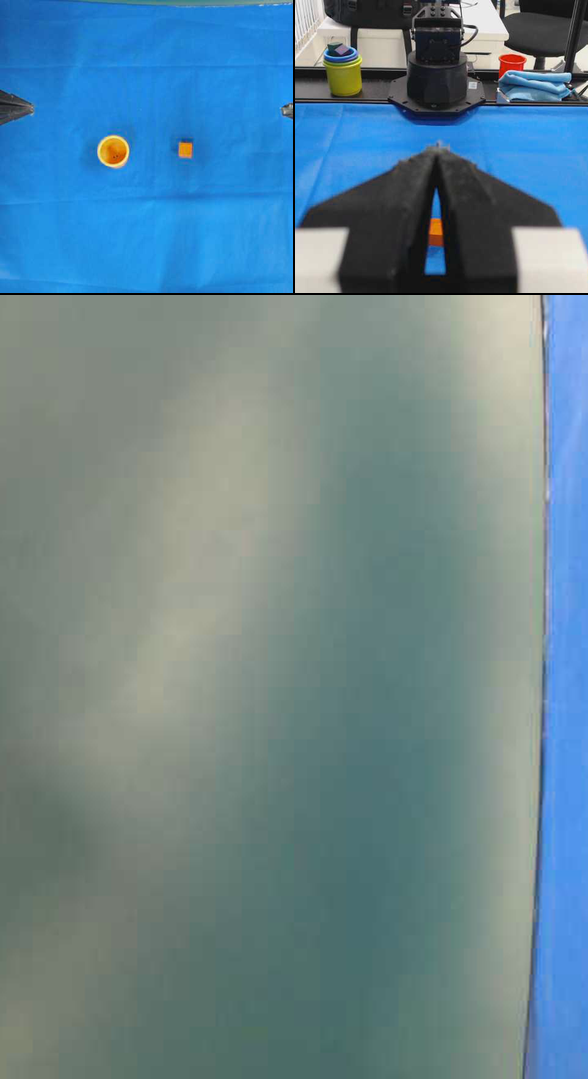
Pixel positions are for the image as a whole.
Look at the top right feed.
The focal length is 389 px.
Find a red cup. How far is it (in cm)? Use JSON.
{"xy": [512, 63], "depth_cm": 83.8}
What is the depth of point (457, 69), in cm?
69.9
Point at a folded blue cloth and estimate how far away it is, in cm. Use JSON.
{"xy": [535, 85], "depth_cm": 78.4}
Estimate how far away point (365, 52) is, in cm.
138.1
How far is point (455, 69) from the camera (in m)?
0.70
